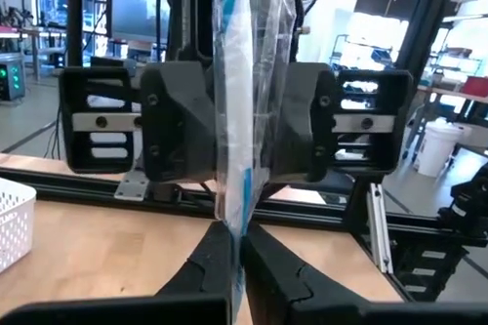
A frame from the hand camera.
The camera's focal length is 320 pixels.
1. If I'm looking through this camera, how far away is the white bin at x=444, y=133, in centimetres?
Roughly 348.0 cm from the viewpoint.
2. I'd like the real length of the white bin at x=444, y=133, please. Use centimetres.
I make the white bin at x=444, y=133 about 61.1 cm.
